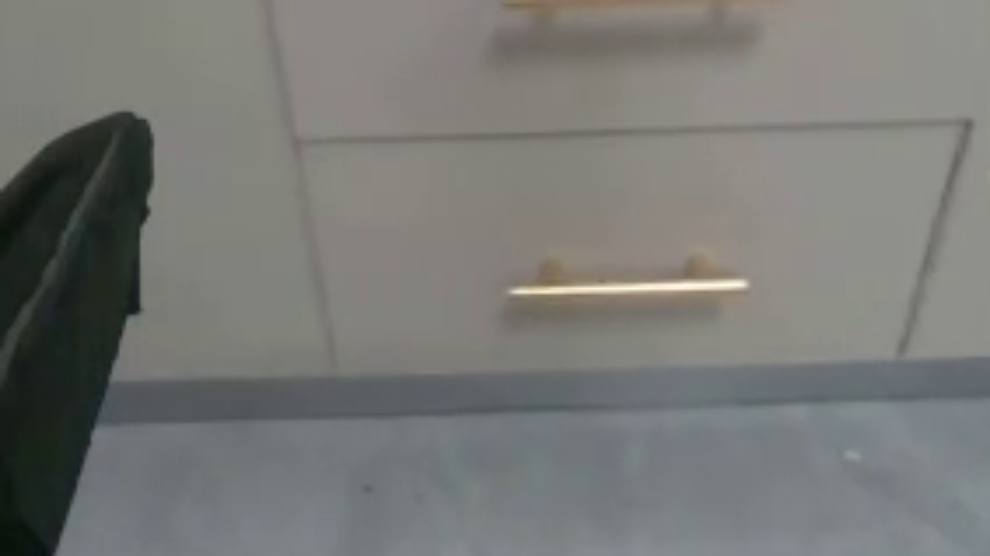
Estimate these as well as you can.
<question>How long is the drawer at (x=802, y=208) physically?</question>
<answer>386 mm</answer>
